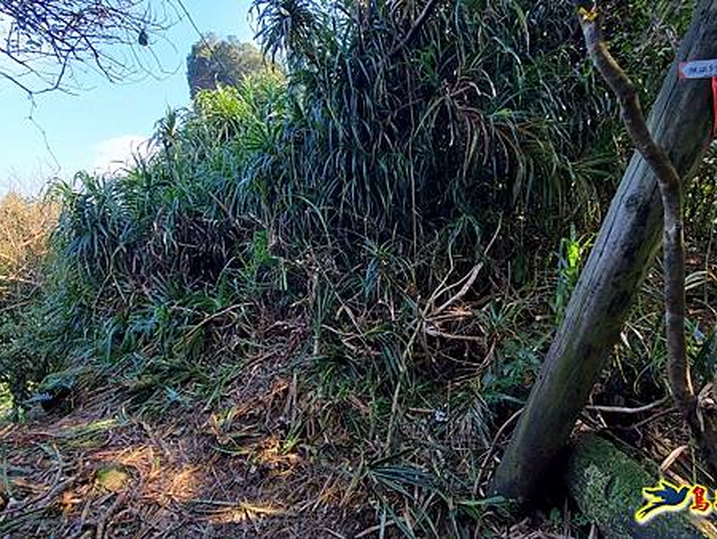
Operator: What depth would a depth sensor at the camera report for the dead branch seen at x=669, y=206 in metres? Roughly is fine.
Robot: Its depth is about 0.9 m.
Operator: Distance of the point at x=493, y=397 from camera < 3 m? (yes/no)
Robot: yes
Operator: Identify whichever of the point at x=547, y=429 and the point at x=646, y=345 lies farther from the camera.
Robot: The point at x=646, y=345 is the farther one.
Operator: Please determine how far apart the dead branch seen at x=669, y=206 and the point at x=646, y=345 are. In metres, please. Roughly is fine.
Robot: Best guess: 0.6 m.
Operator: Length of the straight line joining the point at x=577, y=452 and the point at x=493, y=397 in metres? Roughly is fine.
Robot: Close to 0.3 m.
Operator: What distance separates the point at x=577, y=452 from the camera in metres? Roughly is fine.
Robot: Looks like 1.3 m.
